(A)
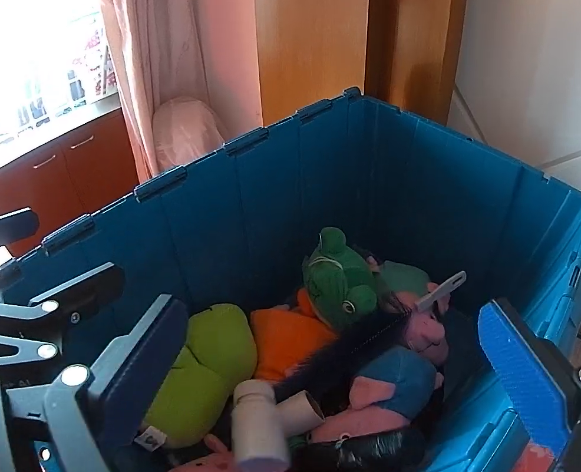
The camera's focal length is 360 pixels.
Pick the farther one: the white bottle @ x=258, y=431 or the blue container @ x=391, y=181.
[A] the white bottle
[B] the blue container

B

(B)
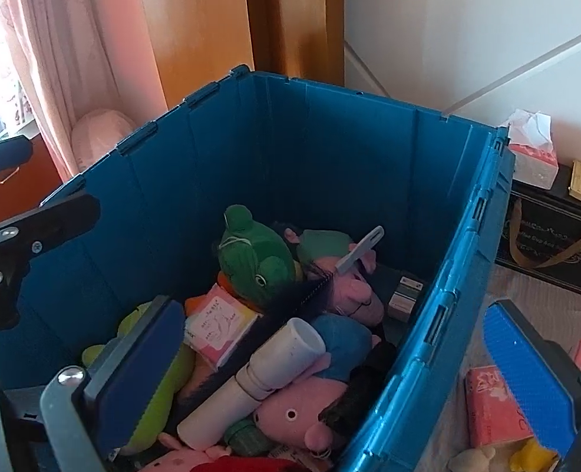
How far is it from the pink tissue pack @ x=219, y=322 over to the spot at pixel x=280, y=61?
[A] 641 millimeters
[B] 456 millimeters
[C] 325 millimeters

B

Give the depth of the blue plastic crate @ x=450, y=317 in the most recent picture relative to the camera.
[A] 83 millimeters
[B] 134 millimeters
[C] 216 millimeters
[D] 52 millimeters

C

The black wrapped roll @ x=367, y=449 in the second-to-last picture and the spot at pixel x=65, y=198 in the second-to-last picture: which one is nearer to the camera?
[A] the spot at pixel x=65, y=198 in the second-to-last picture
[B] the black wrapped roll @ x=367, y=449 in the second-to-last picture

B

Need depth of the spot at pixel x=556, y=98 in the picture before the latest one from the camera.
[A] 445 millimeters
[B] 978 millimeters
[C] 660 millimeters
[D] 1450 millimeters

A

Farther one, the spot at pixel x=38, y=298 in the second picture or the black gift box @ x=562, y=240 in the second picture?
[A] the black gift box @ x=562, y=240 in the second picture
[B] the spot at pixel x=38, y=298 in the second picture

A

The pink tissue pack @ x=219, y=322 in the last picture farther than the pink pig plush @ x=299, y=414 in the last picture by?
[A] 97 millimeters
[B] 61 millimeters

B

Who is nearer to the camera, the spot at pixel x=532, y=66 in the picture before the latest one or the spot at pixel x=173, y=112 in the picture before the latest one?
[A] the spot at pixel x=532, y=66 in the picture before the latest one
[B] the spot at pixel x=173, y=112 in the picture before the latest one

A

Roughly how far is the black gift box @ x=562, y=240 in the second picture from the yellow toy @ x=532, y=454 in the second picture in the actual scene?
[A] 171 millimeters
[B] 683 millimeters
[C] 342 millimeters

C

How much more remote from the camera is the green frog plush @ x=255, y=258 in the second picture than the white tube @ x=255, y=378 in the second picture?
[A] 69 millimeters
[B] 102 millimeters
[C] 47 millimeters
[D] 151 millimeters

A

